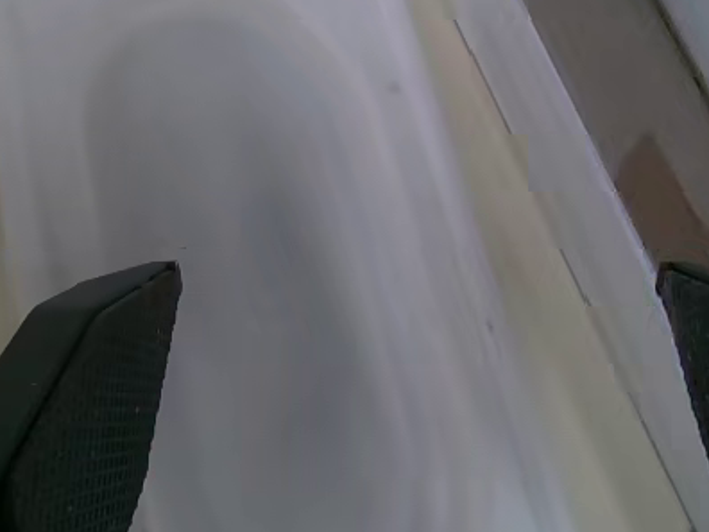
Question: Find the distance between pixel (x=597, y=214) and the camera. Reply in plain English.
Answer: Looks like 186 millimetres.

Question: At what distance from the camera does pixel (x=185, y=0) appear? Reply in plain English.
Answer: Roughly 158 millimetres.

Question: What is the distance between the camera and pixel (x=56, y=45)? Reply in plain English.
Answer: Estimated at 138 millimetres.

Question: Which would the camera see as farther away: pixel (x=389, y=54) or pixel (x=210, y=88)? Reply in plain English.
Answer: That would be pixel (x=389, y=54).

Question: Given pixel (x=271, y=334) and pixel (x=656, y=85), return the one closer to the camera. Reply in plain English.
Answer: Pixel (x=271, y=334) is closer to the camera.

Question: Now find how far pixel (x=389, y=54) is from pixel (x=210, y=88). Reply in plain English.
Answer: Around 52 millimetres.

